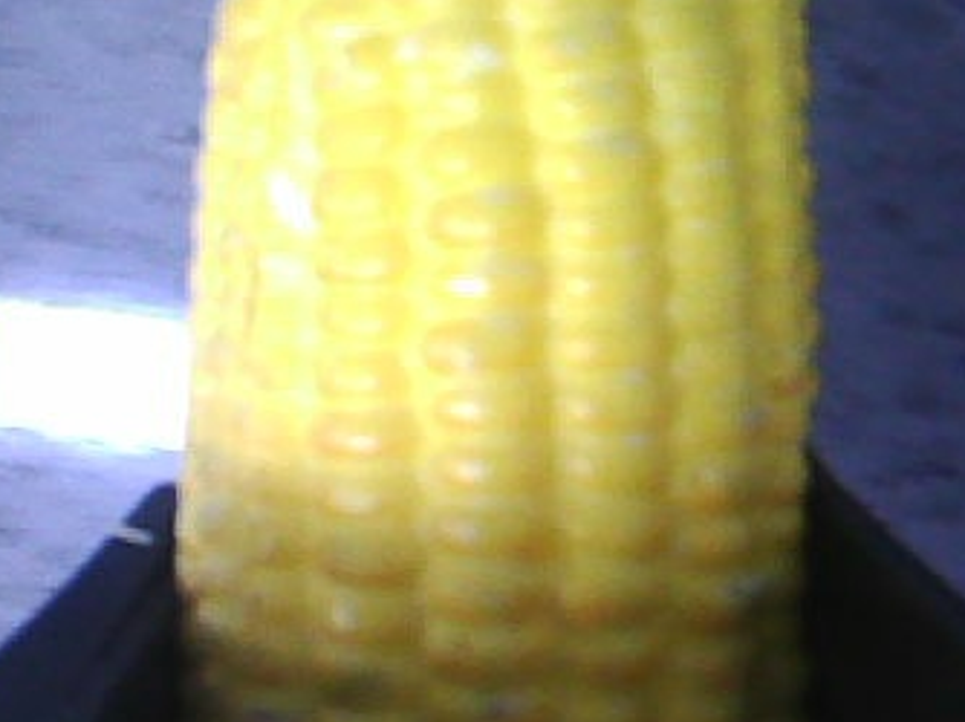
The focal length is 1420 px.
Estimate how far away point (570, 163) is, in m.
0.08
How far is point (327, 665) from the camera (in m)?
0.08
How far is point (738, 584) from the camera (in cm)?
8.5
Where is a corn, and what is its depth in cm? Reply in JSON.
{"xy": [504, 278], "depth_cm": 8.1}
